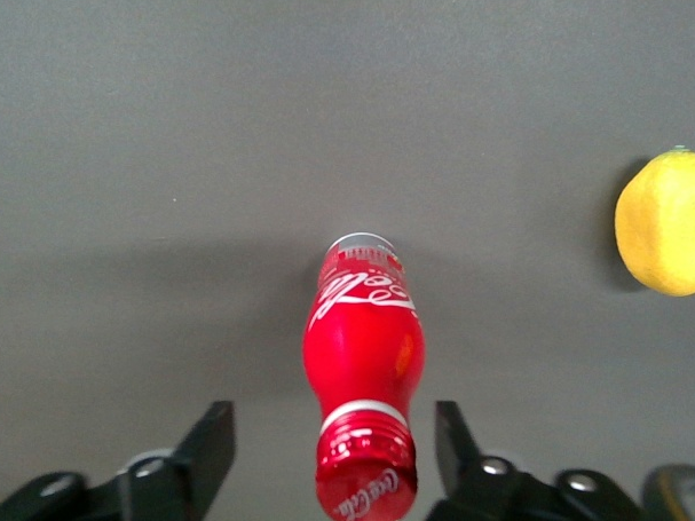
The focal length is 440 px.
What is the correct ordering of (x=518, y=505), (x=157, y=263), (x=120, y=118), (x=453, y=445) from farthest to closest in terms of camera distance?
(x=157, y=263), (x=120, y=118), (x=453, y=445), (x=518, y=505)

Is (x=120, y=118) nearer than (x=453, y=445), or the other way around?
(x=453, y=445)

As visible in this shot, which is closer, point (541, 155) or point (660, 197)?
point (660, 197)

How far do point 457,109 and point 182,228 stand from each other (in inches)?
7.36

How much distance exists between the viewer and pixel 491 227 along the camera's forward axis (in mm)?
283

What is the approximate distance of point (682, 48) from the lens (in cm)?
25.4

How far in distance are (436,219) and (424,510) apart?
8.86 inches

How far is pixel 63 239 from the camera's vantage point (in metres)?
0.29

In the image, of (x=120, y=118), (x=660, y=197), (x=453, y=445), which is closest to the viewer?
(x=453, y=445)

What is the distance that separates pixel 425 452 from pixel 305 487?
0.10 m

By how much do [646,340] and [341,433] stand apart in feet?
0.90

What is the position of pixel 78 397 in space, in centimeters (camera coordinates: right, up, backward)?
(-19.3, -9.9, -31.6)

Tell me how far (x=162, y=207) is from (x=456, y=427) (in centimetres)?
23.3

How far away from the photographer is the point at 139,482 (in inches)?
3.88

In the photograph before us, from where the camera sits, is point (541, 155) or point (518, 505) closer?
point (518, 505)

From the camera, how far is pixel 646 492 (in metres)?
0.33

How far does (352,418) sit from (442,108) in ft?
0.66

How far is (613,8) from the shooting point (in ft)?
0.82

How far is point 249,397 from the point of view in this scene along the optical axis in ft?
1.03

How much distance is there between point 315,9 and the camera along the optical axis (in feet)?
0.83

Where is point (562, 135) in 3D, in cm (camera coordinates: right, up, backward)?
(13.3, 7.7, -26.8)

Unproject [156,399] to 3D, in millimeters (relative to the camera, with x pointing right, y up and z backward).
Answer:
(-137, -99, -316)

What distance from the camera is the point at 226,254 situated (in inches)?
11.37
